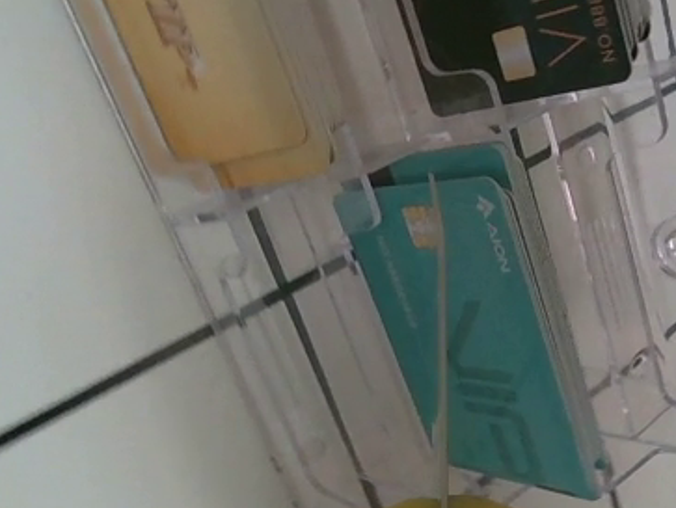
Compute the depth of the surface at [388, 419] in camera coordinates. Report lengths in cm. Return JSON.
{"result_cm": 23.4}
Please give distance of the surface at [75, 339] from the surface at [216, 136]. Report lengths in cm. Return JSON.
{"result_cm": 6.2}
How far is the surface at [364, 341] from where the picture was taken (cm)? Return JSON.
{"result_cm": 22.6}
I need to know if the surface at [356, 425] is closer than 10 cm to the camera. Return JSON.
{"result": false}
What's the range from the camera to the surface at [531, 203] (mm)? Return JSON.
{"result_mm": 157}
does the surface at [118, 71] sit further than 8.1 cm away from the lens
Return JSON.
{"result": true}
